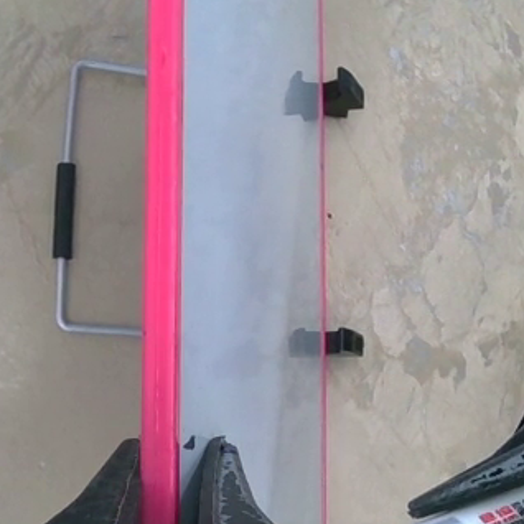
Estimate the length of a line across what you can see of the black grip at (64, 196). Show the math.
True span: about 5.3 cm
Edges: (62, 258), (66, 162)
Span in pixels = sqrt((66 - 62)^2 + (258 - 162)^2) = 96 px
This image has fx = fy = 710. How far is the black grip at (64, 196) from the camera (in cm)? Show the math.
Distance from the camera = focal length * true span / span in pixels = 710 * 5.3 / 96 = 39.2 cm
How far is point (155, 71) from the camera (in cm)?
12.0
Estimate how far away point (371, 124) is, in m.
0.451
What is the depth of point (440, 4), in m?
0.476
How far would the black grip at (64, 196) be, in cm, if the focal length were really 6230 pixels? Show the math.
Distance from the camera = focal length * true span / span in pixels = 6230 * 5.3 / 96 = 343.9 cm
